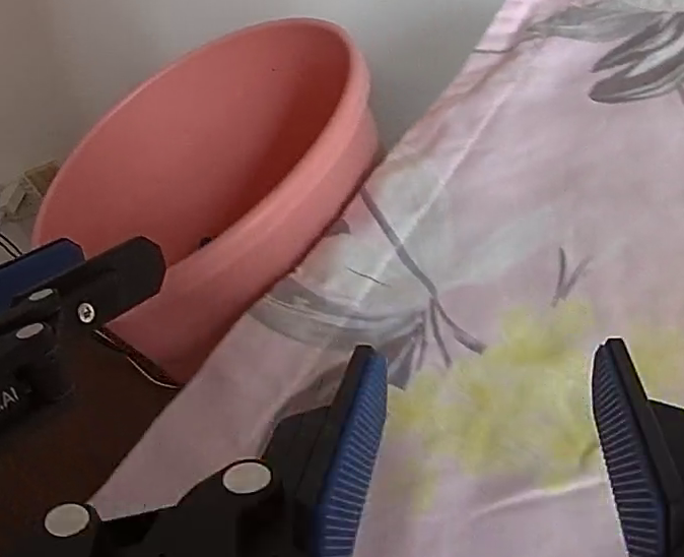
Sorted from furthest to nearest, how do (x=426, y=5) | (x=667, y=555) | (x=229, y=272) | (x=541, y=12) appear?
(x=426, y=5) > (x=541, y=12) > (x=229, y=272) > (x=667, y=555)

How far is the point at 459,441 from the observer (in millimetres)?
198

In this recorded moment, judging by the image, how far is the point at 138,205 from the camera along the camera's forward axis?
0.430 meters

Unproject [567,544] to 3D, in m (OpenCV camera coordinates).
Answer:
(0.061, 0.079, 0.161)

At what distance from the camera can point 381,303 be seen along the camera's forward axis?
244 millimetres

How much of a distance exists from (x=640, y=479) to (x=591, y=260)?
0.150m

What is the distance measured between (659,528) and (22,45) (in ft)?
3.155

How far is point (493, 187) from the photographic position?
0.259m

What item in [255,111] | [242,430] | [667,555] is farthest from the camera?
[255,111]

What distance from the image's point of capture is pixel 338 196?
283 millimetres

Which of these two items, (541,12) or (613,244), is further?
(541,12)

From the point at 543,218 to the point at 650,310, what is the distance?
62 mm

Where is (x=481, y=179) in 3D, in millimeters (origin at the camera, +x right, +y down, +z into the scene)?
(60, -43, 264)

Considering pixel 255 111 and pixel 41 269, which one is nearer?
pixel 41 269

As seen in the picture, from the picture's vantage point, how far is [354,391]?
110 mm

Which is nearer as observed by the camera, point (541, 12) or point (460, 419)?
point (460, 419)

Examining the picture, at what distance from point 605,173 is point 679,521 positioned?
198 millimetres

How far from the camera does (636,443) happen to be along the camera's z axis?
85 mm

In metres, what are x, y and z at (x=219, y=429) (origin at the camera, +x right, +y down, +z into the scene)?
(-0.049, 0.058, 0.236)

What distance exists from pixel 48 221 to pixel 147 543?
1.068 ft

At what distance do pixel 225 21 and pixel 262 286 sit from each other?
0.568 meters

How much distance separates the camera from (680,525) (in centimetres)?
6.8

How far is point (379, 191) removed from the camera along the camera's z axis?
0.277 meters
